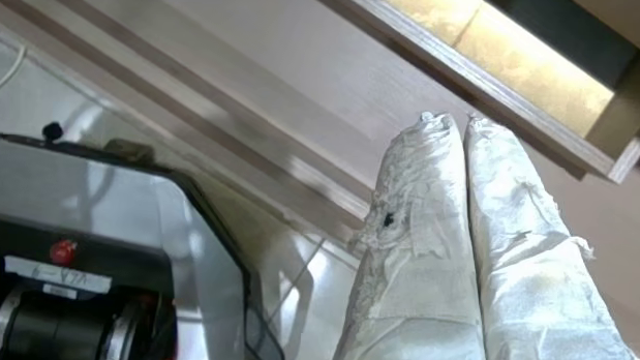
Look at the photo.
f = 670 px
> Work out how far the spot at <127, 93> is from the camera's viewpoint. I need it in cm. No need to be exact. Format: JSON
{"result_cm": 66}
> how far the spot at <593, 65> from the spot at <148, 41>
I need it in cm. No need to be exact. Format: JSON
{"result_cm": 54}
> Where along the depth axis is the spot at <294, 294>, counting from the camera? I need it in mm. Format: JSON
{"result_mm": 1079}
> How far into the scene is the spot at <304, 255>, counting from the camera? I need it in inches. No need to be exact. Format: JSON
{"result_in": 42}
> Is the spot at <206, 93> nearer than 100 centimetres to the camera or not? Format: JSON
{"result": true}
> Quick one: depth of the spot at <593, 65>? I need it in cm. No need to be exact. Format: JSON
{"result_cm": 80}
